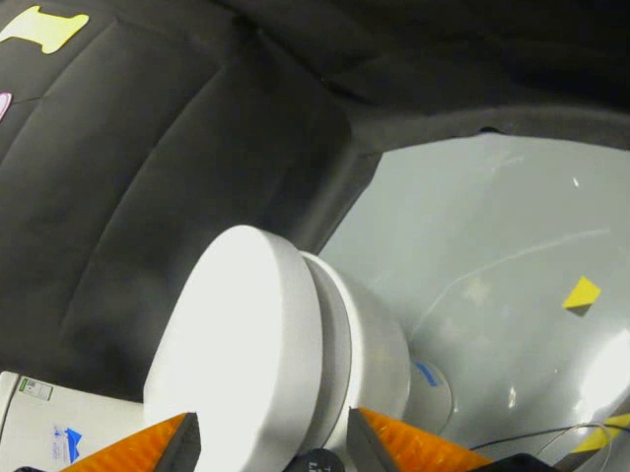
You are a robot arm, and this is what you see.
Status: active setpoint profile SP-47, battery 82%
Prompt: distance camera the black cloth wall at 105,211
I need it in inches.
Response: about 28.5 inches

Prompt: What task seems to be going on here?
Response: Handling or cleaning a toilet

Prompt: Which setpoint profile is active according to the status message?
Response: SP-47

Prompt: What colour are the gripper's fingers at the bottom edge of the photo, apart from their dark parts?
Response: Orange

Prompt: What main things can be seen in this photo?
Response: Toilet, dark cloth wall, floor, gripper fingers

